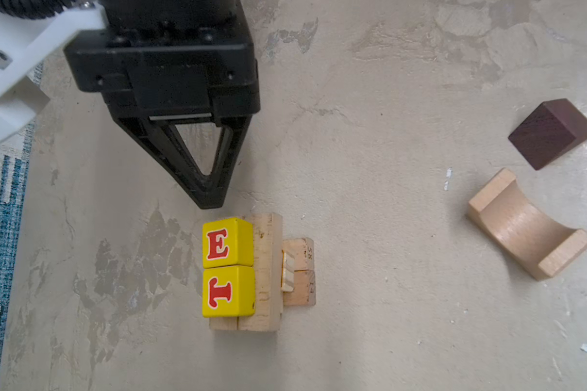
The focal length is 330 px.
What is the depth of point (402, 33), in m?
0.27
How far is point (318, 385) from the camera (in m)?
0.25
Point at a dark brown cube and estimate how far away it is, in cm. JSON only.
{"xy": [557, 126], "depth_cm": 19.9}
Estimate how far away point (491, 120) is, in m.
0.23
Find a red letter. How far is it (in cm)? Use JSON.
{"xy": [217, 235], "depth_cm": 21.6}
